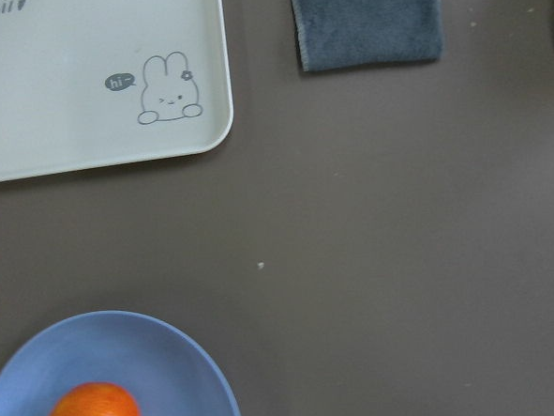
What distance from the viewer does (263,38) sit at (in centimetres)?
39.8

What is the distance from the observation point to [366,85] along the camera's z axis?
0.386 metres

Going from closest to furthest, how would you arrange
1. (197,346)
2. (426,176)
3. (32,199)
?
(197,346) < (426,176) < (32,199)

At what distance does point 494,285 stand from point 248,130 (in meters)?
0.247

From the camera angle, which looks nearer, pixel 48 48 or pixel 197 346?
pixel 197 346

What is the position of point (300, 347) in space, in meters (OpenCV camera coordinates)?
(0.020, 0.119, 0.369)

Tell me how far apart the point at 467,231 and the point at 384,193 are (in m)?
0.075

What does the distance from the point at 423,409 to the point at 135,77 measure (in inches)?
15.10

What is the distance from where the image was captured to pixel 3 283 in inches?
15.67

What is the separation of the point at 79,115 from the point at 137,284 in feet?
0.541

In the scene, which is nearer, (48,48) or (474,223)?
(474,223)

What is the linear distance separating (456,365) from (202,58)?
345 millimetres

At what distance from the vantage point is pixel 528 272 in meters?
0.359

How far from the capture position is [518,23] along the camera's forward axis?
1.246ft

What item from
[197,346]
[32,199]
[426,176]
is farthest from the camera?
[32,199]

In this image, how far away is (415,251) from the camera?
36.9 cm

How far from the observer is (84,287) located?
39.1cm

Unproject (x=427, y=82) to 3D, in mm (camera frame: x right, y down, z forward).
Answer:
(132, -110, 382)

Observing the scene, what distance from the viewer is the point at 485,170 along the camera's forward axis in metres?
0.371

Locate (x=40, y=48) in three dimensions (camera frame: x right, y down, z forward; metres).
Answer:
(-0.225, -0.152, 0.412)

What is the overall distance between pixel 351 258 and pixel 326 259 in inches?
0.85

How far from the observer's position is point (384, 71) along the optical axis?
1.267 ft

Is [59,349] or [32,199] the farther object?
[32,199]
